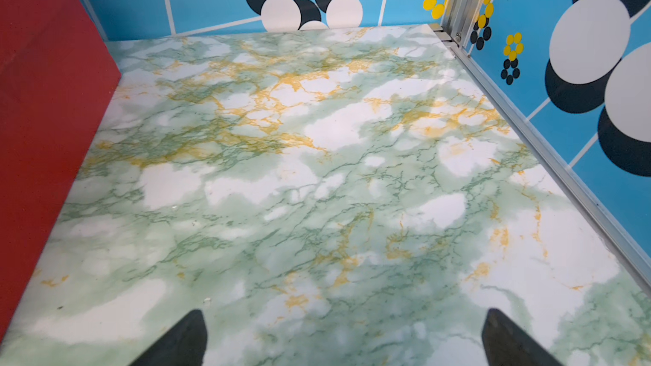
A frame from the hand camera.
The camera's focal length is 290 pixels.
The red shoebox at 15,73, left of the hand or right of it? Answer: left
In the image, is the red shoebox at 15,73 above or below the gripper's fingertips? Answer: above
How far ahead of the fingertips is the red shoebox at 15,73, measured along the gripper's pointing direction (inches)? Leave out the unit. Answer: 4.3
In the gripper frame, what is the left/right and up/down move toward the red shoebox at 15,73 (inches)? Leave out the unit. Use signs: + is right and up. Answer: -7.6, 2.2
